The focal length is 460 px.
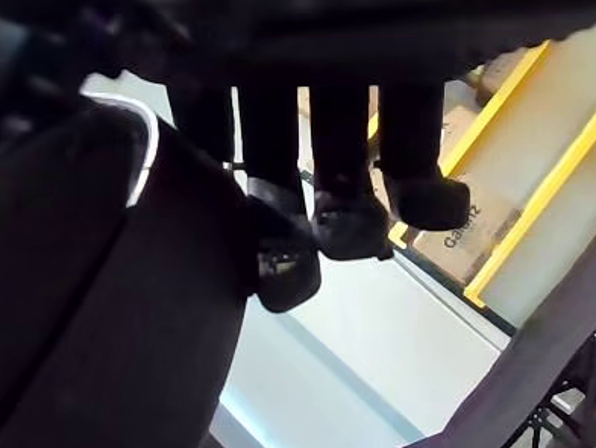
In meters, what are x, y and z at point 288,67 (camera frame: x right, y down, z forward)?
(-0.001, -0.023, 0.068)

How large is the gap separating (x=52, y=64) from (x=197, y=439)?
6.8 cm

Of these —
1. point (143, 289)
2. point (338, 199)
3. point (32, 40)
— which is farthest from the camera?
point (338, 199)

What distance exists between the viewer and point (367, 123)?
0.358 ft

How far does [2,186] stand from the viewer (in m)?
0.052

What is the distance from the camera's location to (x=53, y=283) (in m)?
0.062

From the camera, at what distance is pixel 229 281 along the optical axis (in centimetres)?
9.1

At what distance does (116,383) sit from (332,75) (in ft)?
0.192

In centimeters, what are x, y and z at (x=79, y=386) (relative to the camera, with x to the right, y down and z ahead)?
(-3.2, 2.4, 6.8)

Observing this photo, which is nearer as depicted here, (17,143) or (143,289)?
(17,143)

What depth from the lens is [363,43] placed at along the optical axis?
6.2 centimetres

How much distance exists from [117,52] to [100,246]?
0.028 m

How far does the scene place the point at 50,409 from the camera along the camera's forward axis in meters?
0.065

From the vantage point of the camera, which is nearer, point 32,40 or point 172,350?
point 32,40

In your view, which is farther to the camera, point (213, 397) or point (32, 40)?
point (213, 397)

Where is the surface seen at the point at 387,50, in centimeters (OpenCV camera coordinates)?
(1.3, -2.4, 6.4)

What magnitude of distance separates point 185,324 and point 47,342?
2.3 centimetres

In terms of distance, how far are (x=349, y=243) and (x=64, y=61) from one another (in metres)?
0.075

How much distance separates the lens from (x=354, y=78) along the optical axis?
0.236 ft

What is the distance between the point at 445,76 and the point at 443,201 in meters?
0.055

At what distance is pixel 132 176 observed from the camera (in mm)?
70

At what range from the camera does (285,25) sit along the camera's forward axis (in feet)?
0.189

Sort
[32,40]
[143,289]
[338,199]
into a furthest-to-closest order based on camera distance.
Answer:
[338,199] > [143,289] > [32,40]
